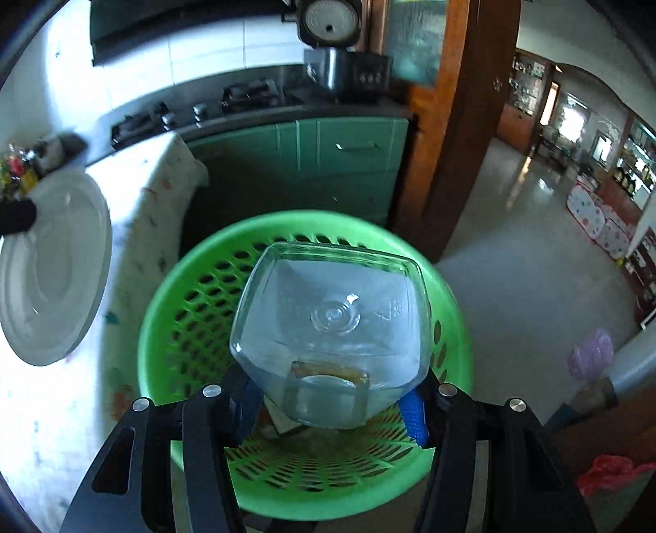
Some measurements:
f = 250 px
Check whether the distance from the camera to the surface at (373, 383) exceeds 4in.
No.
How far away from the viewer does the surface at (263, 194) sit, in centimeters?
~77.7cm.
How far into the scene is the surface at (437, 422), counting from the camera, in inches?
~2.6in.
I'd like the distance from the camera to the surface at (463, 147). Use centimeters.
~71.8cm.
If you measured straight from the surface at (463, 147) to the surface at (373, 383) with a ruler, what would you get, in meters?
~0.947m.
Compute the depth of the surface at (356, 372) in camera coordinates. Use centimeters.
~7.3cm.
